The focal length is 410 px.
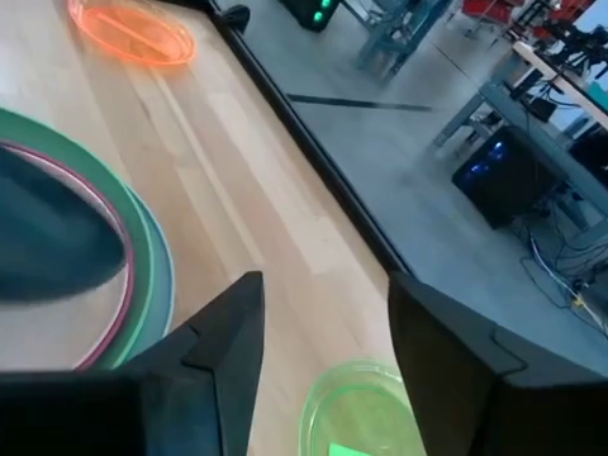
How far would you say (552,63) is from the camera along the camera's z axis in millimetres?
2427

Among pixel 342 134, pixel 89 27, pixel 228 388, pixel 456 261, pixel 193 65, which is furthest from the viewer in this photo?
pixel 342 134

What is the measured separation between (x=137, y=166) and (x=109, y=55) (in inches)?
7.64

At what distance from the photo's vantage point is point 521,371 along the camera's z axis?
0.059m

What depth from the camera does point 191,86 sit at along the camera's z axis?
536 millimetres

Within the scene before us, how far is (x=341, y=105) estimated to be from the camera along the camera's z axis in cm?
290.9

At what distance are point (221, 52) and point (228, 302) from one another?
63.6 cm

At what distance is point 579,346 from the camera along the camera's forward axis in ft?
7.747

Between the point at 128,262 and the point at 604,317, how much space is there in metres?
3.148

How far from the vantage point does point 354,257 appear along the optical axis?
0.477 m

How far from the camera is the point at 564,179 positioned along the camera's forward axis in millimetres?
2473

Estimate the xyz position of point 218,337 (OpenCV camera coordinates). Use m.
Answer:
(-0.014, 0.018, 0.068)

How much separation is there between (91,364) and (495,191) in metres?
2.899

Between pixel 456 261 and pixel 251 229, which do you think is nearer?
pixel 251 229

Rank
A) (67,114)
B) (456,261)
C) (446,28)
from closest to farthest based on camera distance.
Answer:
(67,114), (456,261), (446,28)

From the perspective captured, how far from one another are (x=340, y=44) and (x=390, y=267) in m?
3.723

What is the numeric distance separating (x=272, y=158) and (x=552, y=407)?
490 millimetres

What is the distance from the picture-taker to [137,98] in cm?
46.4

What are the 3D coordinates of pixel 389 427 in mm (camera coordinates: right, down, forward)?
(73, 171, 352)

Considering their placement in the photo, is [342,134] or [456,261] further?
[342,134]

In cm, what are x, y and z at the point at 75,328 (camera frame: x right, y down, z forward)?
(-14.5, 6.4, 25.2)

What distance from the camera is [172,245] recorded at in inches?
14.18

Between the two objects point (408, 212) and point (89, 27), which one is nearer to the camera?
point (89, 27)
